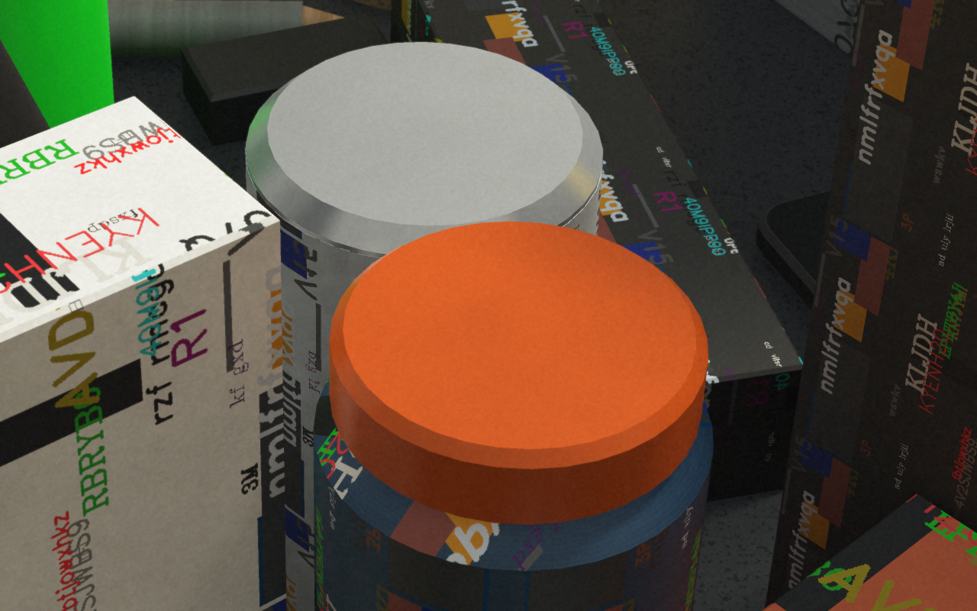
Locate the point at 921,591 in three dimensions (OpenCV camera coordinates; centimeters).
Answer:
(7.6, 5.0, 44.2)

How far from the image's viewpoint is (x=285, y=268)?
0.453m

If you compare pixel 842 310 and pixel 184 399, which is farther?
pixel 842 310

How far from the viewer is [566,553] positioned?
1.206 ft

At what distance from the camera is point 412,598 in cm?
37.6

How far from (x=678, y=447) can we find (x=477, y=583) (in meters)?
0.036

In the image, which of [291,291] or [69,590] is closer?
[69,590]

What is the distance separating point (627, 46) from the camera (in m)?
0.705

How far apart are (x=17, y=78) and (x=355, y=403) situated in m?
0.088

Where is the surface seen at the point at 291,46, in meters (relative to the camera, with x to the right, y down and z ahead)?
(-0.053, -0.069, 0.670)

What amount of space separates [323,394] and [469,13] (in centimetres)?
26.9

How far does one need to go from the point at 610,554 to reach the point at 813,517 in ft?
0.420

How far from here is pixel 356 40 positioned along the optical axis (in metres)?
0.673

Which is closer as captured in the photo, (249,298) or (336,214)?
(249,298)

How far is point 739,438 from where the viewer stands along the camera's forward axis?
0.552 m

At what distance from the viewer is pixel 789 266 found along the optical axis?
24.43 inches

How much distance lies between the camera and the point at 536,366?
371 mm

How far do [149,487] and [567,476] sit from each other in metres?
0.060

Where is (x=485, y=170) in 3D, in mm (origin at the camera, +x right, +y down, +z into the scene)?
(0, -24, 451)

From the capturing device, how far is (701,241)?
576 mm

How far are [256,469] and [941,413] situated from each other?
0.464 feet
